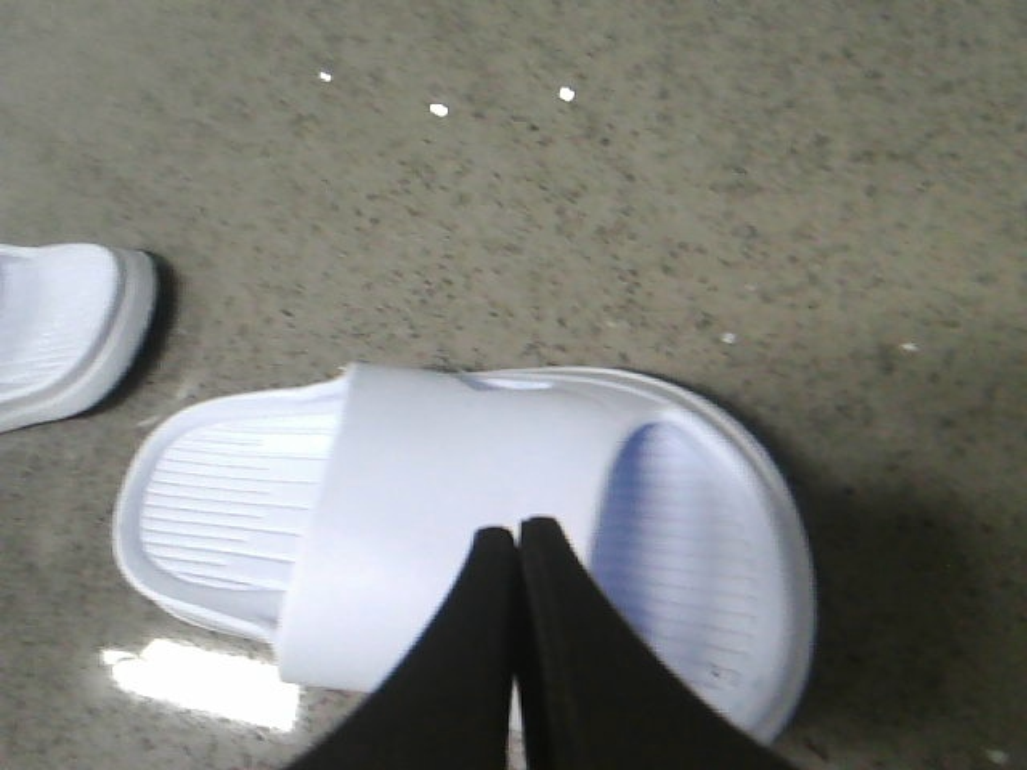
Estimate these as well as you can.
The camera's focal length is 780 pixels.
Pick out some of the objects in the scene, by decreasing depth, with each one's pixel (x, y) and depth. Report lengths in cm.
white slipper: [74, 318]; 34.3 cm
white slipper: [326, 525]; 20.3 cm

